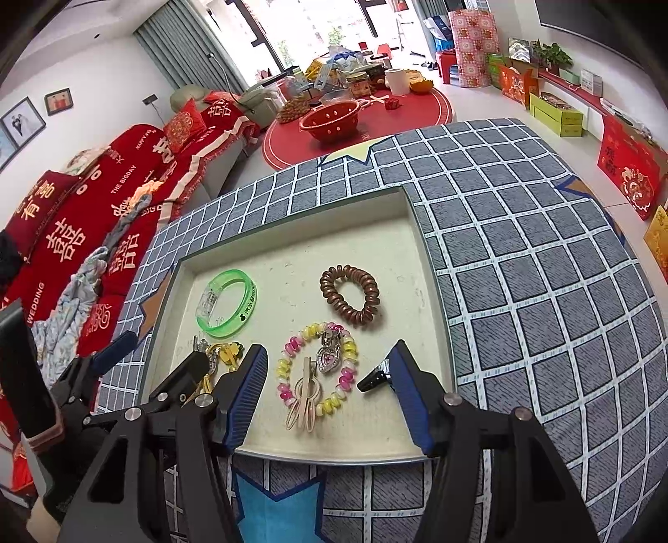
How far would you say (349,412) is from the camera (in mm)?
159

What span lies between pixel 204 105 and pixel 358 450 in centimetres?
270.1

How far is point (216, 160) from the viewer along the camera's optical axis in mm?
1422

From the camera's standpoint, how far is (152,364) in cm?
22.9

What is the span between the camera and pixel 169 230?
46.0 cm

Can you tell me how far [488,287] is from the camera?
16.8cm

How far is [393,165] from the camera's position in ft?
0.933

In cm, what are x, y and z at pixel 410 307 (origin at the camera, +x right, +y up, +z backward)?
(6.2, -1.6, -18.5)

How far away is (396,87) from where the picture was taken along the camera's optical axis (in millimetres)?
674

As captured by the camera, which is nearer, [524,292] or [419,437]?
[419,437]

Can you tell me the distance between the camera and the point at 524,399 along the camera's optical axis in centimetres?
11.6

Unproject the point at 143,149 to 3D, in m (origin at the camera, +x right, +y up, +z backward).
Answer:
(-1.448, 1.074, -1.433)

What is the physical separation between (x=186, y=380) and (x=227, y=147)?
185.6 centimetres

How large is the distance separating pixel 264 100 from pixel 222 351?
239.2 cm

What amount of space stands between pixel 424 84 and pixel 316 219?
2.587 feet

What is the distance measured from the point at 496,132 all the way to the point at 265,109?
227.3 centimetres

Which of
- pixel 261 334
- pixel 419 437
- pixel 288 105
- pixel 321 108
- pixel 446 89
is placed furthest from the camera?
pixel 446 89

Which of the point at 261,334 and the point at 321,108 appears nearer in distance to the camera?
the point at 261,334

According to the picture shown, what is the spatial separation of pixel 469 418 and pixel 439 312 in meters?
0.095

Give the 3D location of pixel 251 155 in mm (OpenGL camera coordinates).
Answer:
(-659, 1130, -1965)

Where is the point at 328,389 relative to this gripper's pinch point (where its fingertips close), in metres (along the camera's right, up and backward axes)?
(0.000, -0.037, -0.042)

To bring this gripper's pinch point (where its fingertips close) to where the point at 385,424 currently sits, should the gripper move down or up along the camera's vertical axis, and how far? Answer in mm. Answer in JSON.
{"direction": "down", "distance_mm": 53}

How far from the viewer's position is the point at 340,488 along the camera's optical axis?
13.2cm

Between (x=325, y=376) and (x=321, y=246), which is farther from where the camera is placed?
(x=321, y=246)

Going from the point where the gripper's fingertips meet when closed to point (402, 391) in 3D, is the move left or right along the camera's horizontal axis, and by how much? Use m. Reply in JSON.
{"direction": "right", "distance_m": 0.030}

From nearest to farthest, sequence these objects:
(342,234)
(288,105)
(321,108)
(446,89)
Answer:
(342,234)
(321,108)
(288,105)
(446,89)

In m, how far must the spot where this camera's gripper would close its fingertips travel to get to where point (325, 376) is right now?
0.057
